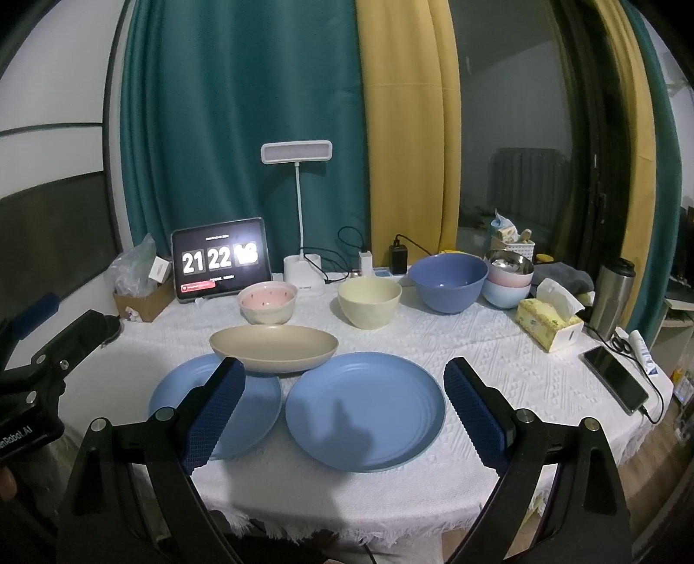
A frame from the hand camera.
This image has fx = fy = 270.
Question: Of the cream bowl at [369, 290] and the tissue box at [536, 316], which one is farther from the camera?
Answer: The cream bowl is the more distant one.

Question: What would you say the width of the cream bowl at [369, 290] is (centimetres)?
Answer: Roughly 10.2 cm.

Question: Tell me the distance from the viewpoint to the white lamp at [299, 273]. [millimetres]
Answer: 628 mm, roughly.

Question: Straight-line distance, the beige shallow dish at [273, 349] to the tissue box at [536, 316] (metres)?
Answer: Around 0.462 m, point to point.

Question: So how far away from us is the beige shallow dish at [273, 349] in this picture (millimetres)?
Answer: Around 412 mm.

